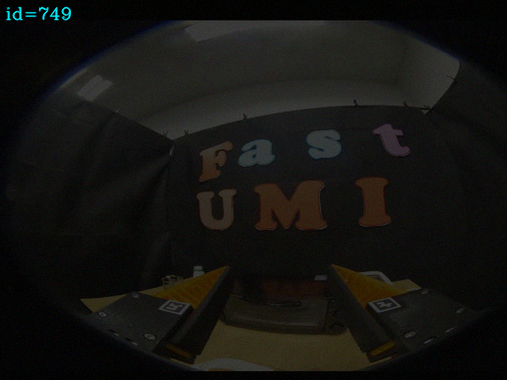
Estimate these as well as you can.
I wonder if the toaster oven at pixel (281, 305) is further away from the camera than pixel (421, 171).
no

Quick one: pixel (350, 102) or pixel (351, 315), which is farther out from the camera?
pixel (350, 102)

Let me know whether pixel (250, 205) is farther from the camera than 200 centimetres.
no

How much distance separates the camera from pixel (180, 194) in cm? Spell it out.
one hundred twenty-seven centimetres

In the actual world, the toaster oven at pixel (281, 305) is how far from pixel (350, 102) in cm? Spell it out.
one hundred ninety-seven centimetres

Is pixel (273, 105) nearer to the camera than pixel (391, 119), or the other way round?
pixel (391, 119)

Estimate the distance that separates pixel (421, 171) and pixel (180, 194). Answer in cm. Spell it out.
one hundred fifty-three centimetres

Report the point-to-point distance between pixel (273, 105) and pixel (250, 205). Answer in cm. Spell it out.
one hundred thirty-two centimetres

